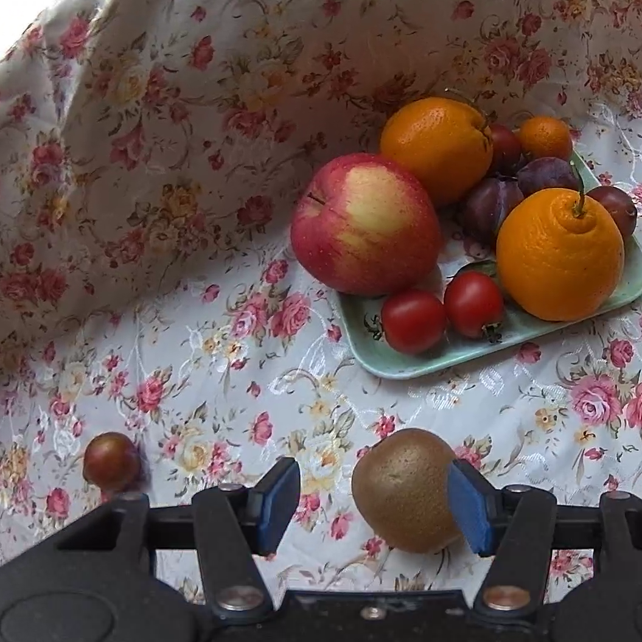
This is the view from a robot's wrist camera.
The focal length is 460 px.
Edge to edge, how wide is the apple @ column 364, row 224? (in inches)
2.9 in
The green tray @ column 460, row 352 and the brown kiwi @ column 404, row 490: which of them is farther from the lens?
the green tray
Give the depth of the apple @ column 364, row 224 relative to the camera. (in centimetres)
19.2 cm
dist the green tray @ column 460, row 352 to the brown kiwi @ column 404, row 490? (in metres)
0.084 m
